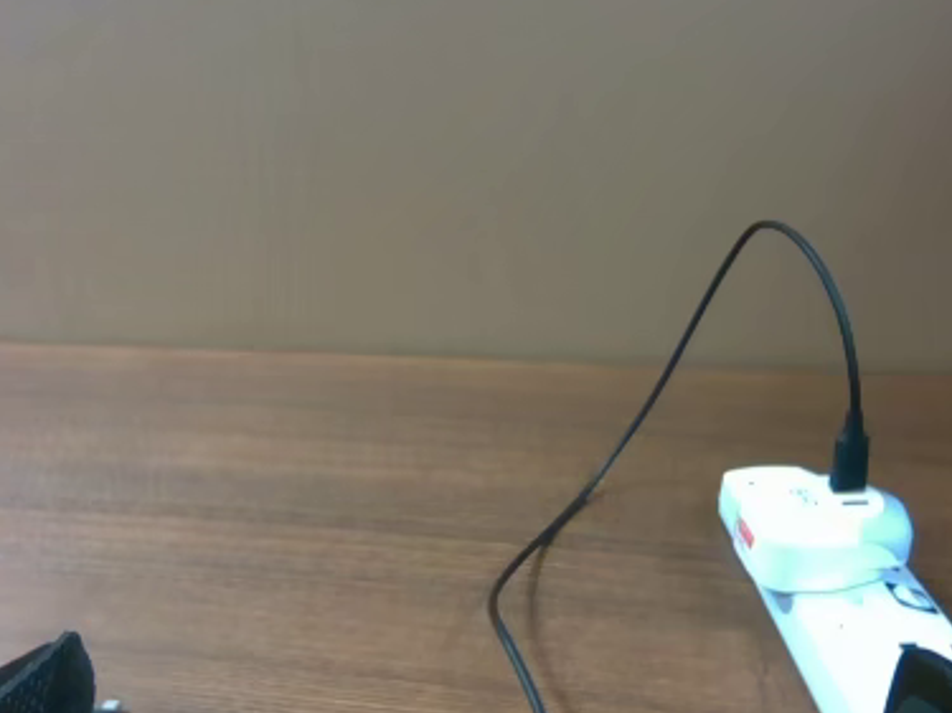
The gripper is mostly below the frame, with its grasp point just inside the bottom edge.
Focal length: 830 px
The left/right displacement of the socket @ 859,688 relative to the tool tip is 13.4 cm to the right.
The remaining forward travel before the fingers are even with the socket @ 859,688 is 15.6 cm.
